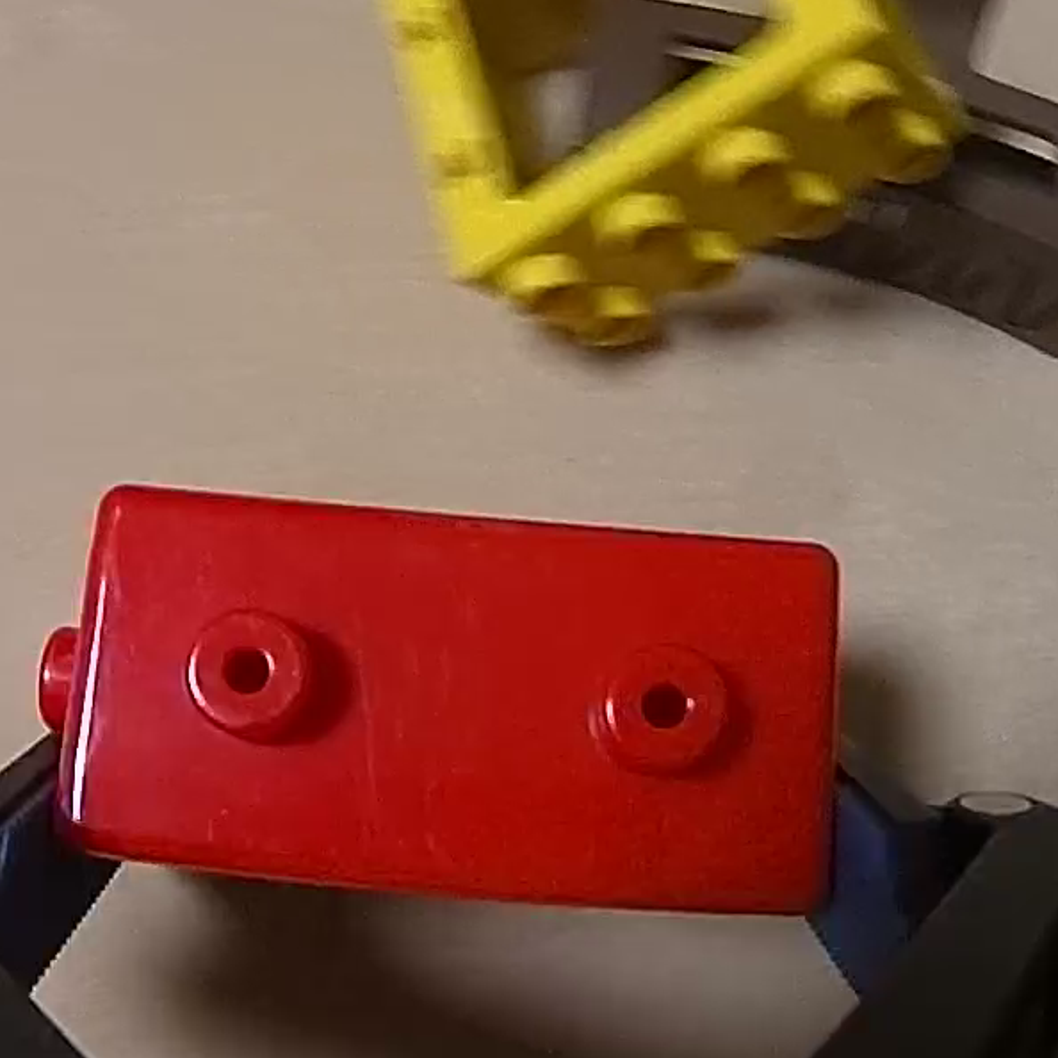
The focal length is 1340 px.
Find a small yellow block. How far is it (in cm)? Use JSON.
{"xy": [754, 154], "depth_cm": 15.3}
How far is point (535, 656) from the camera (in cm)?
11.3
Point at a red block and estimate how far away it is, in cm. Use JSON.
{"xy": [298, 693], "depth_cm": 10.9}
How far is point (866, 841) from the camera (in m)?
0.107
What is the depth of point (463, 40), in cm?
18.4
